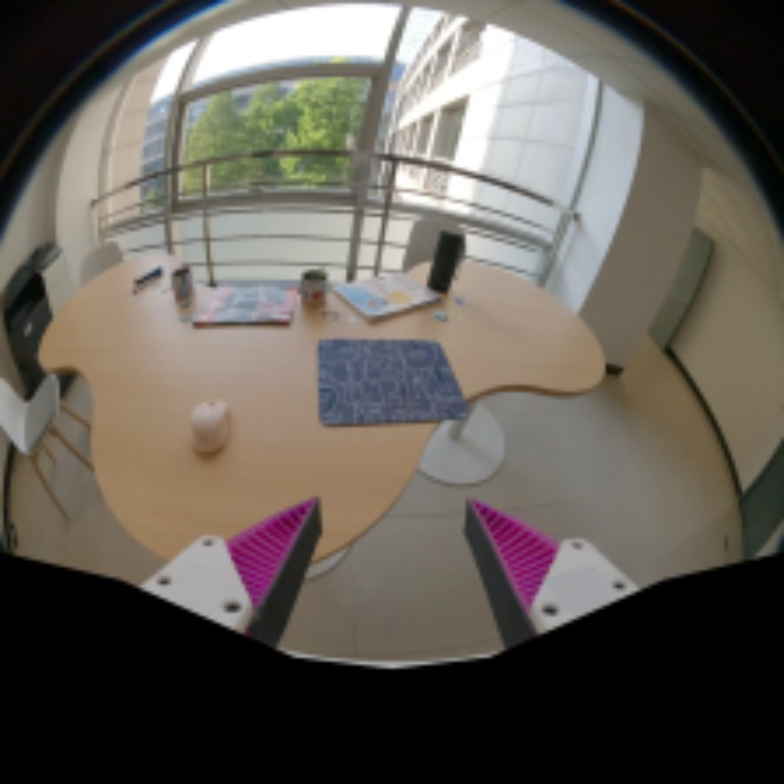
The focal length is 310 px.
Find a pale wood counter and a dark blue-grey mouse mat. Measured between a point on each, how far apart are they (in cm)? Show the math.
Pale wood counter: pixel (211, 491), depth: about 40.8 cm
Dark blue-grey mouse mat: pixel (386, 379), depth: about 64.7 cm
Offset in the image plane: about 33.3 cm
Depth offset = 64.7 - 40.8 = 23.9 cm
Distance = sqrt(offset in the image plane^2 + depth offset^2) = sqrt(33.3^2 + 23.9^2) = 41.0 cm
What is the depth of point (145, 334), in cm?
62.9
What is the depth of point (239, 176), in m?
1.517
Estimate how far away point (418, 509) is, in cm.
123.0
